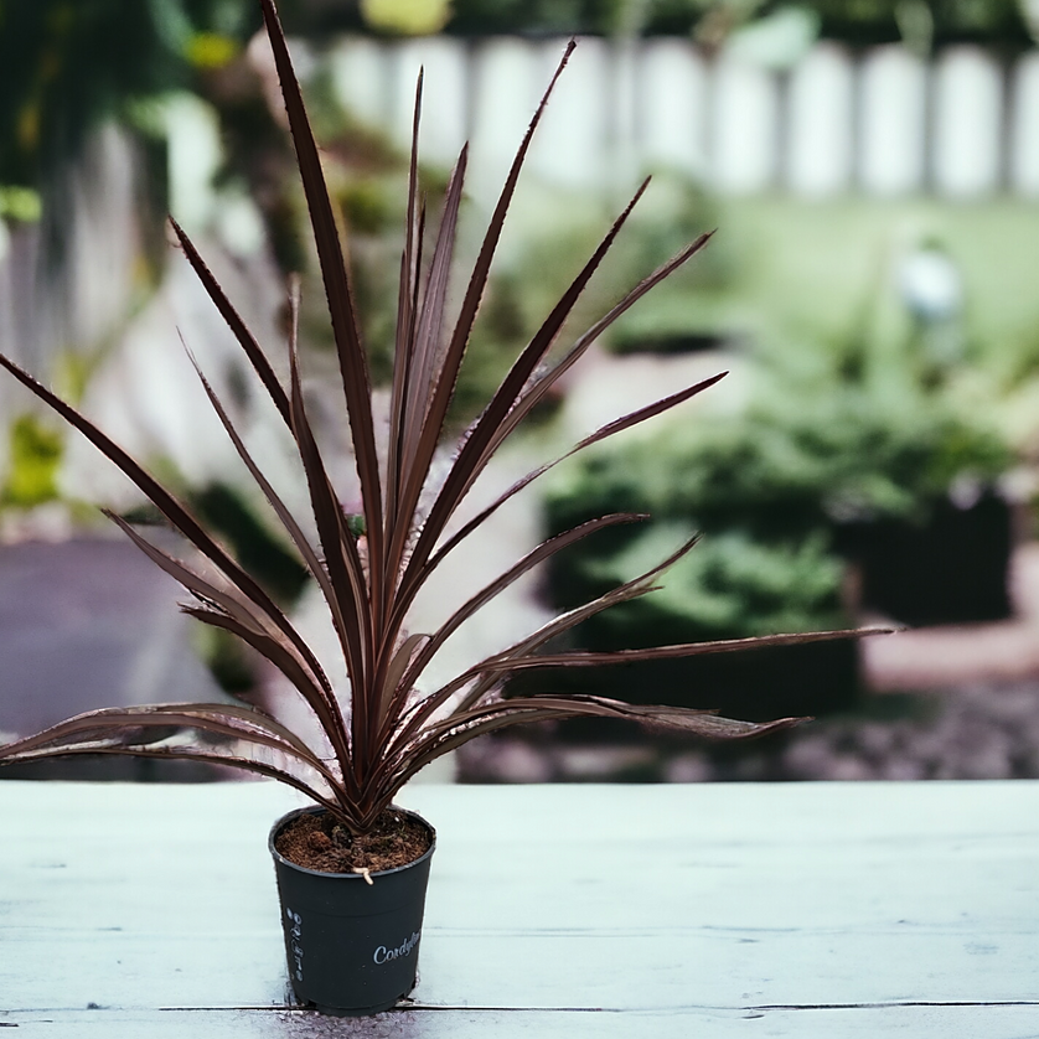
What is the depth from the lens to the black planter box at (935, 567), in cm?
313.1
